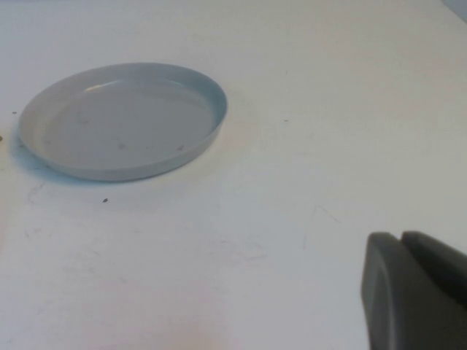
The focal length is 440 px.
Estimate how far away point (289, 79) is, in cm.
50.2
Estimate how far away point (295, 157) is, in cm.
38.7
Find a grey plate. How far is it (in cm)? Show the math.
Location: (120, 121)
Endpoints: (18, 122), (222, 122)
Apparent span = 222 - 18 = 204 px
Actual span ~ 18.7 cm
Distance = focal length * actual span / apparent span = 440 * 18.7 / 204 = 40.3 cm
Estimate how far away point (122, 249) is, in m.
0.305
